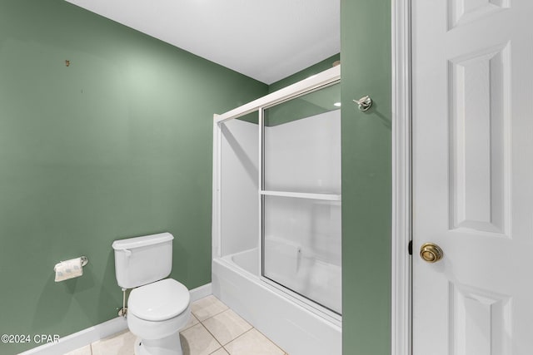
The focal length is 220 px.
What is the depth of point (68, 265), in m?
1.596
